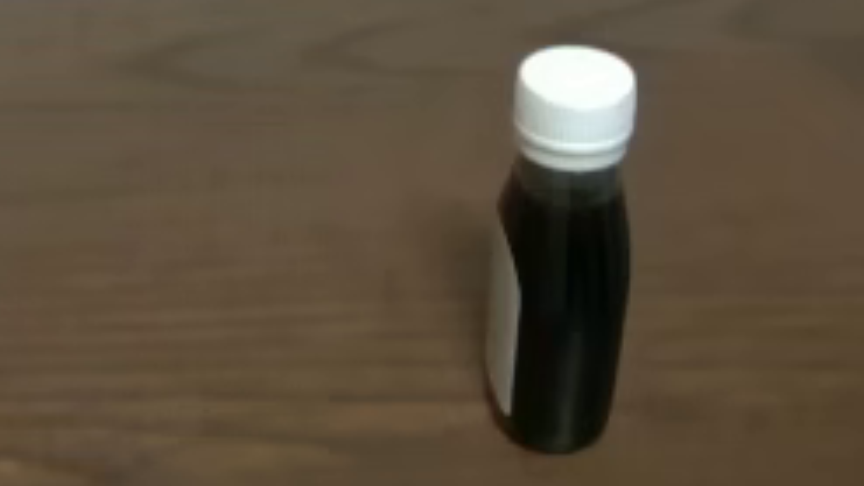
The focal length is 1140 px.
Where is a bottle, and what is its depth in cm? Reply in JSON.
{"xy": [564, 239], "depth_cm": 29.0}
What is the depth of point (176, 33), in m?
0.56
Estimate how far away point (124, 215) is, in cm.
42.7
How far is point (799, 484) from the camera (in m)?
0.31
